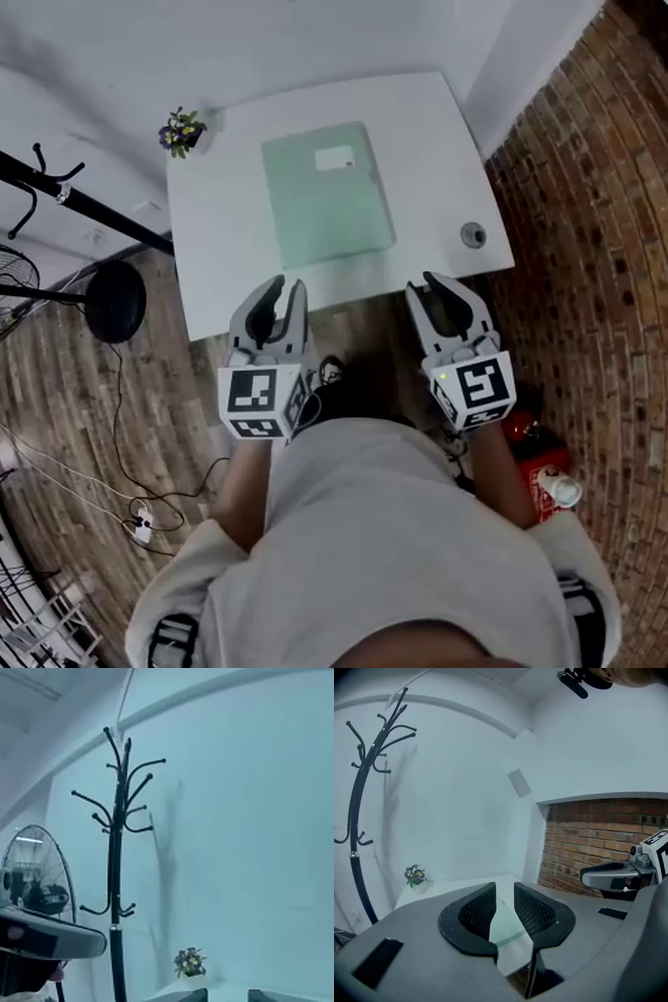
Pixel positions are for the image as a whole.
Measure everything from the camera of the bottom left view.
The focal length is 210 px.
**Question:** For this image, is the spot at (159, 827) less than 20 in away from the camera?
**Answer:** No

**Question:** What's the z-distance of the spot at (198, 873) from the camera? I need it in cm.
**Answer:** The spot at (198, 873) sits about 84.4 cm away.

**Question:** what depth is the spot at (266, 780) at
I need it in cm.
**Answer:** I'd say 75.8 cm.

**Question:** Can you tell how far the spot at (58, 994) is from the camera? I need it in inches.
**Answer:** The depth is 39.4 in.

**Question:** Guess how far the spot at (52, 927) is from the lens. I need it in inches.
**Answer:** It's 6.2 in away.

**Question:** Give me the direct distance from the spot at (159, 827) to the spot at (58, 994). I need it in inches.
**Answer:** I get 43.7 in.

